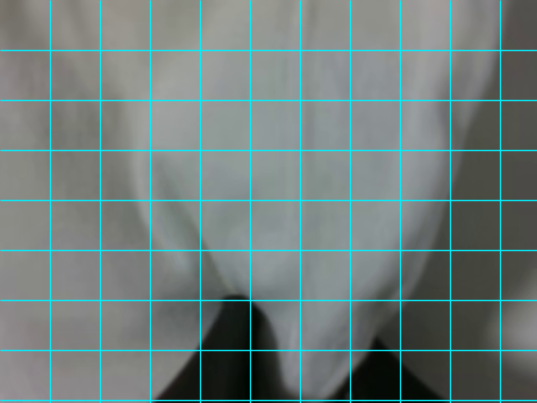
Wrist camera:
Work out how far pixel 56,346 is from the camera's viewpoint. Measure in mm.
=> 95 millimeters
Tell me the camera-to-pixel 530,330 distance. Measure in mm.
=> 97 millimeters
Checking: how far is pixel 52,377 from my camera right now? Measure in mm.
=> 93 millimeters
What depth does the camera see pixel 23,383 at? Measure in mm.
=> 84 millimeters
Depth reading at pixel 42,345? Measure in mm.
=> 95 millimeters
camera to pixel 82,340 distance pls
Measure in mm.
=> 110 millimeters
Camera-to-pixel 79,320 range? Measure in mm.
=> 110 millimeters
